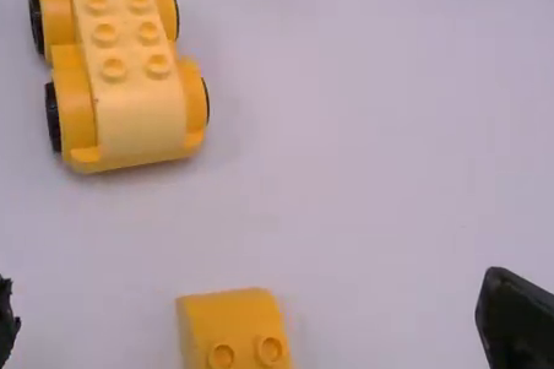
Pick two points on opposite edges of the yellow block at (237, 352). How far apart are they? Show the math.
Real size ≈ 3.4 cm
Endpoints: (183, 358), (287, 347)
Size in pixels = √((287 − 183)² + (358 − 347)²) = 105 px
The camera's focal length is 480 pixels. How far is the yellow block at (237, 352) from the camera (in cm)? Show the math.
Depth = focal length × real size / size in pixels = 480 × 3.4 / 105 = 15.5 cm
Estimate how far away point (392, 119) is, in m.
0.255
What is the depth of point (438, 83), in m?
0.282
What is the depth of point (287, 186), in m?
0.214
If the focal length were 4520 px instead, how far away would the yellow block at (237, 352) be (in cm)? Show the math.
Depth = focal length × real size / size in pixels = 4520 × 3.4 / 105 = 146.4 cm
